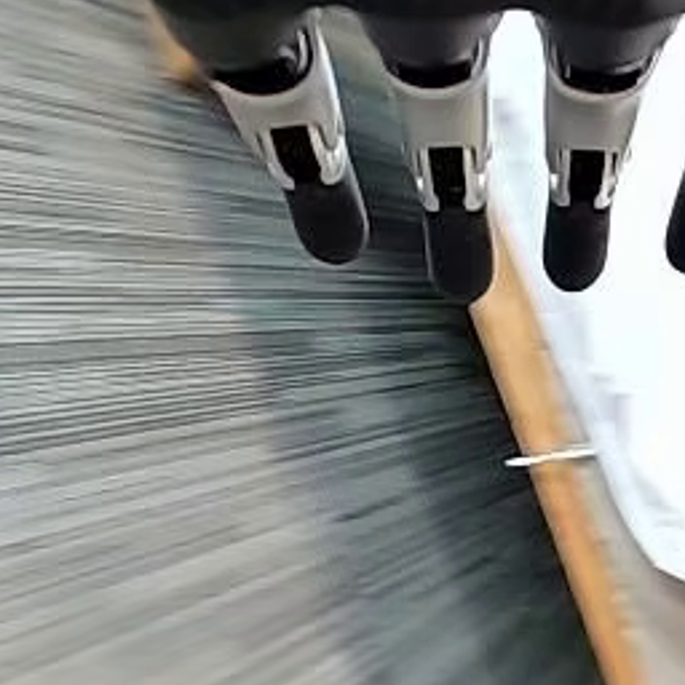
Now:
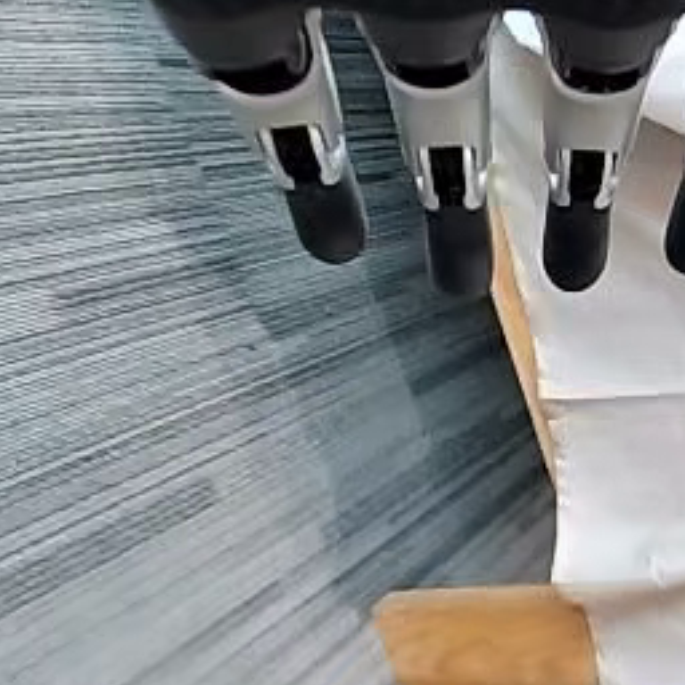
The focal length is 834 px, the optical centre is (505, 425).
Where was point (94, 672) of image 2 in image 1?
out of view
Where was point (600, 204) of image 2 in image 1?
on the gripper
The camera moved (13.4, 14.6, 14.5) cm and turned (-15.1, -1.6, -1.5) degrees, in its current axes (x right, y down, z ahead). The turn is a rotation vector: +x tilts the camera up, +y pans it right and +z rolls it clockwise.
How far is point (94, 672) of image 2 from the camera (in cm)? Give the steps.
Match in image 1: out of view, so can't triangulate
Depth: about 58.7 cm
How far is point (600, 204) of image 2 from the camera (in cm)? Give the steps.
Match in image 1: it moves with the camera, so can't triangulate
Depth: about 16.6 cm
